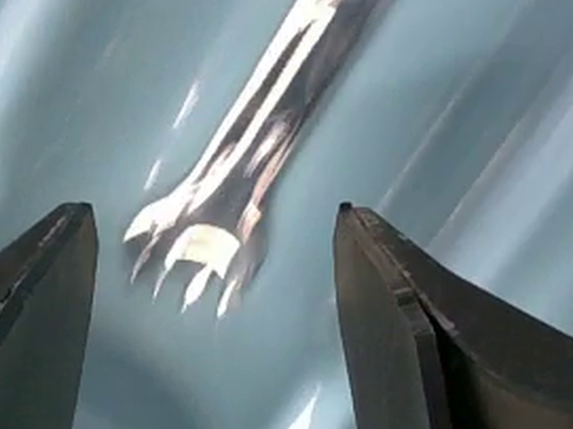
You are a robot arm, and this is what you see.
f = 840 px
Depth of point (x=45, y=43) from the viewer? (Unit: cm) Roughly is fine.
Roughly 21 centimeters.
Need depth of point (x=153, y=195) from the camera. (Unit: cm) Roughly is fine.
Roughly 27 centimeters.
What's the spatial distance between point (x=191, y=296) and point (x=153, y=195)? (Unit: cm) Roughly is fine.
Roughly 4 centimeters.
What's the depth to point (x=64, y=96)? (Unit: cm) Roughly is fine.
Roughly 24 centimeters.
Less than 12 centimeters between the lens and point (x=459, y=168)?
No.
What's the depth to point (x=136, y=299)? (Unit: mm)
Roughly 281 millimeters.
